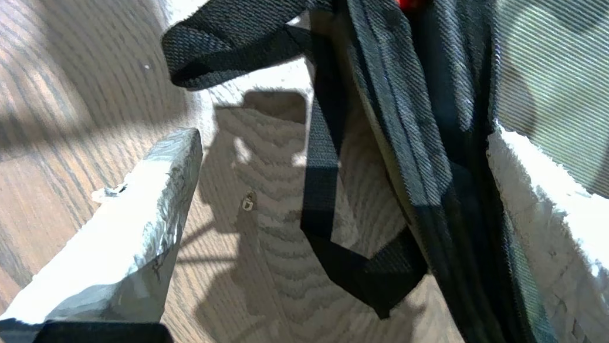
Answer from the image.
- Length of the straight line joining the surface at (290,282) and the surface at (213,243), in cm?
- Approximately 7.6cm
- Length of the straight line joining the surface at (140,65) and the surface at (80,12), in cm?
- Approximately 5.4cm
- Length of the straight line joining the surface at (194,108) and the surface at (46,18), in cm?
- Approximately 12.1cm
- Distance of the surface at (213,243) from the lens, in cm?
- Approximately 32.7cm
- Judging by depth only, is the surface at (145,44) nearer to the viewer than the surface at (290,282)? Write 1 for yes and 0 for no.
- 1
